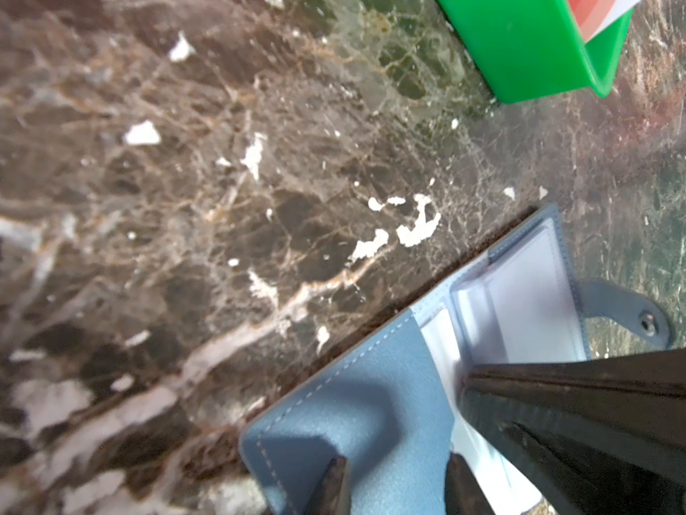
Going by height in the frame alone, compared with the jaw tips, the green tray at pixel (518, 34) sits higher.
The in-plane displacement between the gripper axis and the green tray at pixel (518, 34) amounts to 4 cm right and 10 cm up.
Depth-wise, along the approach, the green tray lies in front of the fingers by 8 cm.
